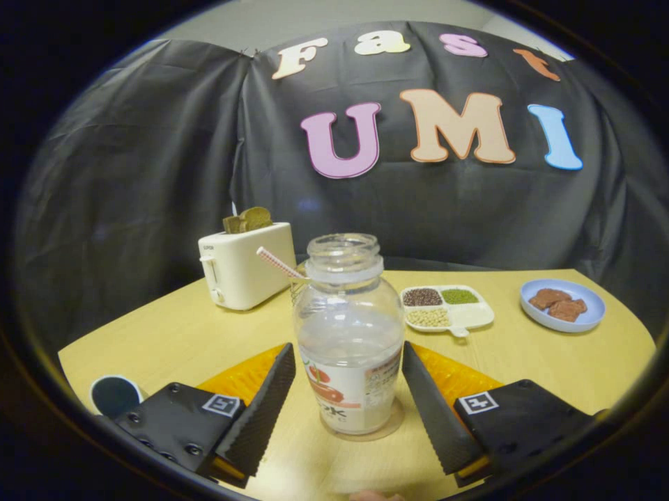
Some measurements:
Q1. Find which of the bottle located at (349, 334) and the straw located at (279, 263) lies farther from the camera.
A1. straw

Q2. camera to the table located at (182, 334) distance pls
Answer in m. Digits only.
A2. 0.339

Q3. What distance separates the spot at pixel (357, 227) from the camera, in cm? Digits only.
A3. 76.5

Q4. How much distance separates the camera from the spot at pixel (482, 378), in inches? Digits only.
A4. 3.0

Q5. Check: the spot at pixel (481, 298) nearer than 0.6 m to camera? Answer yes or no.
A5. Yes

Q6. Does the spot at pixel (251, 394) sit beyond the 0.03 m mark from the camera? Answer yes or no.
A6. Yes

